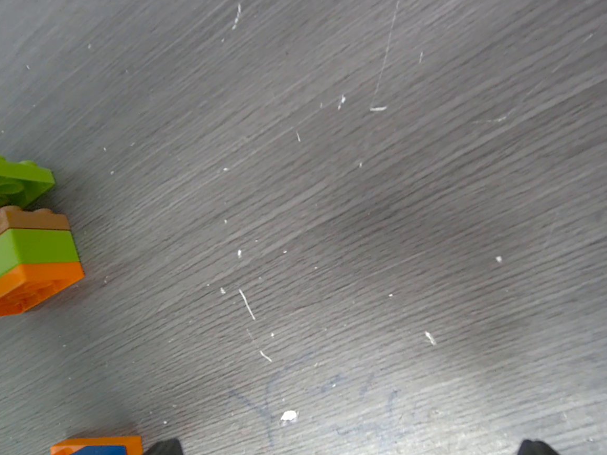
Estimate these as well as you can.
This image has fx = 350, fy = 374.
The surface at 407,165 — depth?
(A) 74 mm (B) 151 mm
(B) 151 mm

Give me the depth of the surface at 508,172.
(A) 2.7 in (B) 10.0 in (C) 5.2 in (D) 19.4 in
(C) 5.2 in

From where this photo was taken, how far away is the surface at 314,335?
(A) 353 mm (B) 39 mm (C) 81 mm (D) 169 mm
(D) 169 mm

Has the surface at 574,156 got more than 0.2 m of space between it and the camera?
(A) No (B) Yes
(A) No

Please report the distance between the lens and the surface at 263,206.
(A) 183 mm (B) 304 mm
(A) 183 mm

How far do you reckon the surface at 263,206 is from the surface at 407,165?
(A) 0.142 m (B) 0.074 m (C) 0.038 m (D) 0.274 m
(B) 0.074 m

